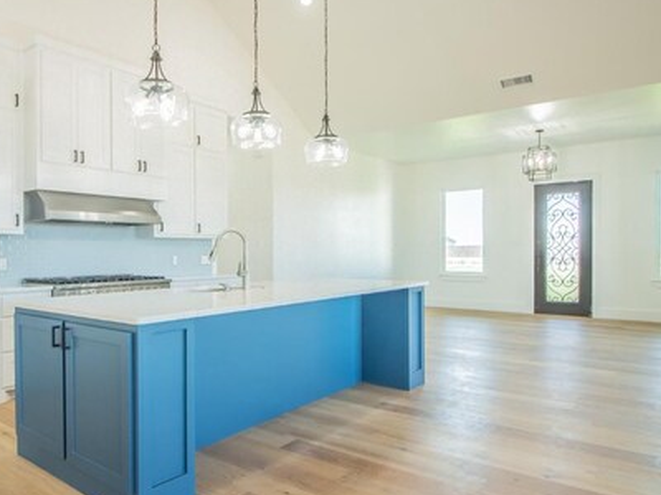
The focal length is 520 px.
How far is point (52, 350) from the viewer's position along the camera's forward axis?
2.36m

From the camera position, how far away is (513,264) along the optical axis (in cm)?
985

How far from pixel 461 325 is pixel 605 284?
269 centimetres

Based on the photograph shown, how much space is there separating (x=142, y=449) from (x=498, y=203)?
8982 mm

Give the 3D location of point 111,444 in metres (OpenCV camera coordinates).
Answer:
(-0.94, 0.84, 2.10)

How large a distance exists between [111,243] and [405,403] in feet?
10.2

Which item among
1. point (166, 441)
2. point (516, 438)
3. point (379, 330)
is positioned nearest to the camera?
point (166, 441)

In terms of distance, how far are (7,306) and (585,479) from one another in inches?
152

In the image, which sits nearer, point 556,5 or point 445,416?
point 445,416

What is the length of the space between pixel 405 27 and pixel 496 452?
442 centimetres

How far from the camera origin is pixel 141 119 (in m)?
2.93

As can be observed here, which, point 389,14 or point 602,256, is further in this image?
point 602,256

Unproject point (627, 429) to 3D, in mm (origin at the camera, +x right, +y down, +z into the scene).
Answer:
(1814, 1142, 3450)

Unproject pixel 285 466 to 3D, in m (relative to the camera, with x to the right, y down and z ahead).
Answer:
(-0.24, 1.14, 2.66)

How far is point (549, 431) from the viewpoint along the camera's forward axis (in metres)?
3.37

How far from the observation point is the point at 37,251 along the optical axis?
13.9ft

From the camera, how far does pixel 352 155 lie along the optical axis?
9244mm

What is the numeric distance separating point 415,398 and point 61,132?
11.5ft

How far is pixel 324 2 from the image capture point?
5.41 metres

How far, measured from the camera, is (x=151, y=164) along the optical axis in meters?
4.86

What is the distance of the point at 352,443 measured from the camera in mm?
3032

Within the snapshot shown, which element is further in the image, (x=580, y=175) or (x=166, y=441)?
(x=580, y=175)

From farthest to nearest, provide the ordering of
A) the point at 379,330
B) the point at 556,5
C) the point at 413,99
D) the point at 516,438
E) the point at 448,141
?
the point at 448,141, the point at 413,99, the point at 556,5, the point at 379,330, the point at 516,438
